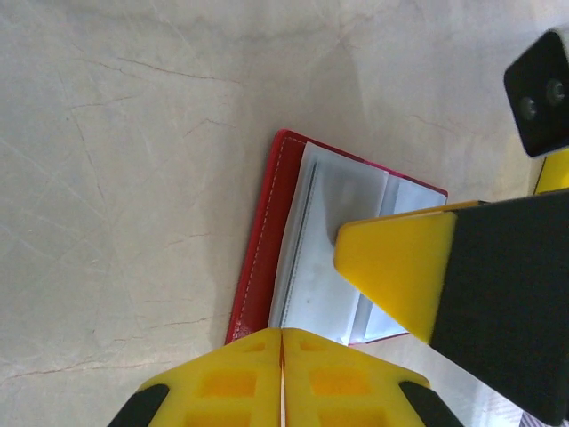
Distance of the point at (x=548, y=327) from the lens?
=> Roughly 3.1 inches
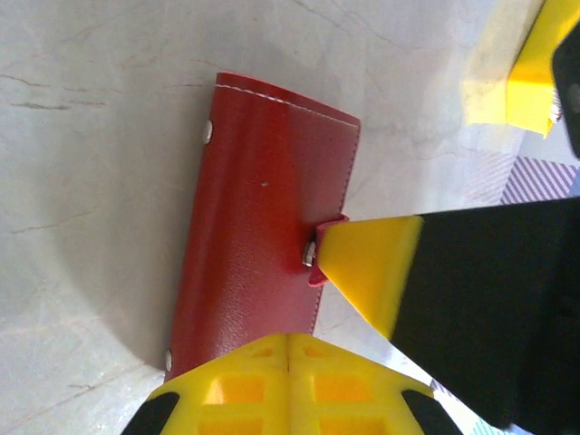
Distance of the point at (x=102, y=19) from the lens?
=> Roughly 3.0 inches
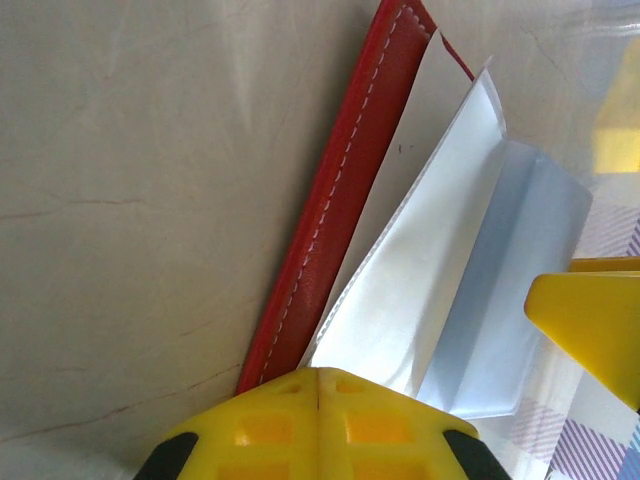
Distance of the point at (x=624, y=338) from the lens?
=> Roughly 3.9 inches
